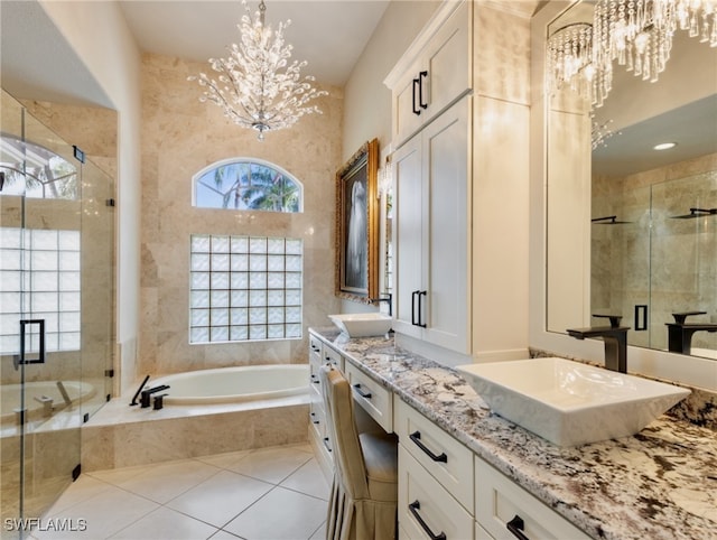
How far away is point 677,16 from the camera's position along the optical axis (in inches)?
43.3

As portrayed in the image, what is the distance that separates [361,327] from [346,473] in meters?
1.09

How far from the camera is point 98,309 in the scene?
2.89m

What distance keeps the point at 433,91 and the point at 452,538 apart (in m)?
1.77

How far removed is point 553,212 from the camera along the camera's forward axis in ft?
4.92

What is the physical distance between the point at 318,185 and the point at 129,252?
204 cm

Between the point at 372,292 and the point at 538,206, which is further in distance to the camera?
the point at 372,292

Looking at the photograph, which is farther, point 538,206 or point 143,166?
point 143,166

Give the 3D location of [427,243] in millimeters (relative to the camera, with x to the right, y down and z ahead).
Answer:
(336, -128, 1760)

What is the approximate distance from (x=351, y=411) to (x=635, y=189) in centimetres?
132

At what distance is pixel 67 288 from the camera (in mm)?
2670

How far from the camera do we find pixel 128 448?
8.48 feet

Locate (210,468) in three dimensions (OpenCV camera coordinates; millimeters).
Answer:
(-1054, 1412, 2561)

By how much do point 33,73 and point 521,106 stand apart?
119 inches

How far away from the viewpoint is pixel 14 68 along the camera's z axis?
2.31 meters

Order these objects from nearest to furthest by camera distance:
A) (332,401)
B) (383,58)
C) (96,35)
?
1. (332,401)
2. (96,35)
3. (383,58)

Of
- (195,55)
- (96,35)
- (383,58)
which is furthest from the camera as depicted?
(195,55)

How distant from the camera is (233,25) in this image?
3.25 metres

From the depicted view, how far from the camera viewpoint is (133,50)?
11.1 ft

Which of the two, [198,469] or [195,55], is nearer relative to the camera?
[198,469]

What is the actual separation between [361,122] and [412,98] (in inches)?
71.6

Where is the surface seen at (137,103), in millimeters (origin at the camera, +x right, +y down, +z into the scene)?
(-2132, -1603, 3475)

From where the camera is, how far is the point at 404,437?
4.43 feet
